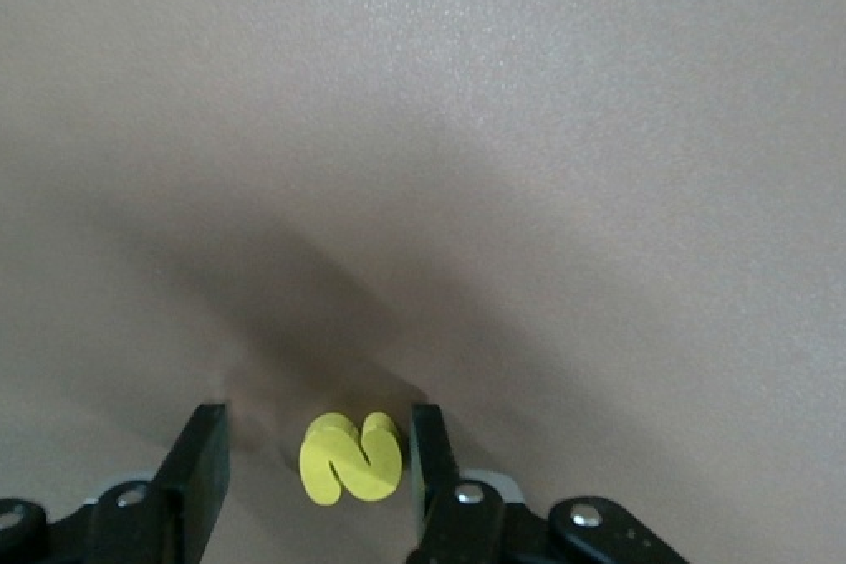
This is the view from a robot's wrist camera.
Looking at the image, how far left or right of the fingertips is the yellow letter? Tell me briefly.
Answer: Roughly 0.2 inches right.
